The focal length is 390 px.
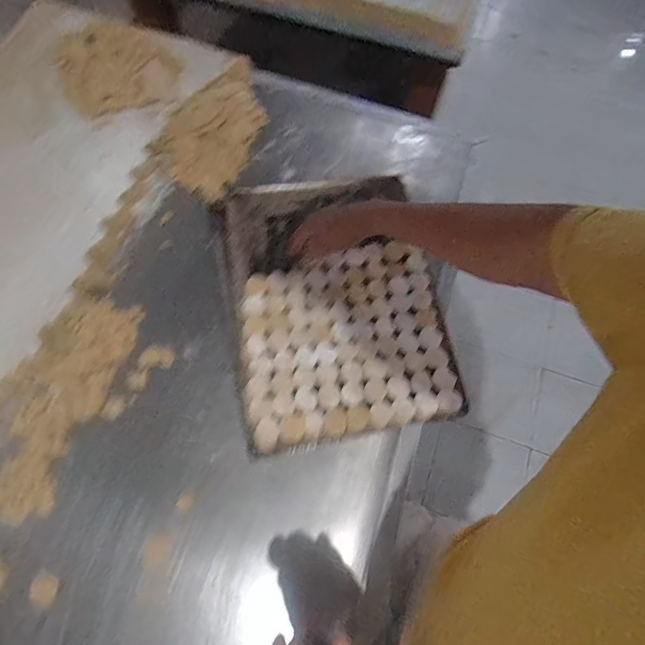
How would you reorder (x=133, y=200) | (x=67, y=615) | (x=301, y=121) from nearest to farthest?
(x=67, y=615), (x=133, y=200), (x=301, y=121)

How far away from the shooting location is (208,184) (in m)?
0.721

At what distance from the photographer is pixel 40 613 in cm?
48.0

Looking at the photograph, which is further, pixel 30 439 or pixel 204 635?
pixel 30 439

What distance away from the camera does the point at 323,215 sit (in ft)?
2.252

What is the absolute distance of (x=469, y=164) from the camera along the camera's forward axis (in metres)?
0.867

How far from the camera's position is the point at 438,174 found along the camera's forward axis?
822 mm

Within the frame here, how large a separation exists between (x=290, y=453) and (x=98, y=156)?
2.156ft

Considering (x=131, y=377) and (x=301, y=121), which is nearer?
(x=131, y=377)

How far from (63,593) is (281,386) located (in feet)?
1.211

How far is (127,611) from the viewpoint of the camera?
0.492m

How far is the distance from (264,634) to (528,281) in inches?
21.19

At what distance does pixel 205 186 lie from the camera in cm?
72.2

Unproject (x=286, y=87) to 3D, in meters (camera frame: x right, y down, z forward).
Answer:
(-0.076, -0.501, 0.840)

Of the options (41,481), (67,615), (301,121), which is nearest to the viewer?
(67,615)

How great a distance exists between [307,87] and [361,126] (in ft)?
0.537

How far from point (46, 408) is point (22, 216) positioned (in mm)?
384

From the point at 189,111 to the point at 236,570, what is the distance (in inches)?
30.94

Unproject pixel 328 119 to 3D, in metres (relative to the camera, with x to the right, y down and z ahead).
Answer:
(0.012, -0.411, 0.799)

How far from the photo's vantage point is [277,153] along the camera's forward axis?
0.783 m

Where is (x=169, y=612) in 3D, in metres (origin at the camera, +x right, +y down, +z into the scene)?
(-0.194, 0.368, 0.500)

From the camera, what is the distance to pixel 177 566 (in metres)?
0.519

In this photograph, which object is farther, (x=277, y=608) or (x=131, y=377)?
(x=131, y=377)
